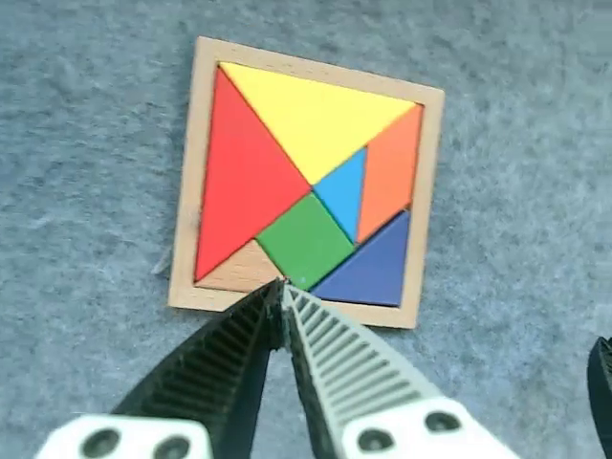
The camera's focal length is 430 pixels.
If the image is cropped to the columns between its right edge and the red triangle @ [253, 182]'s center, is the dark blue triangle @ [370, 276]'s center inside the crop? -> yes
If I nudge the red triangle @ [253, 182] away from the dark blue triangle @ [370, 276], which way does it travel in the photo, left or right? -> left
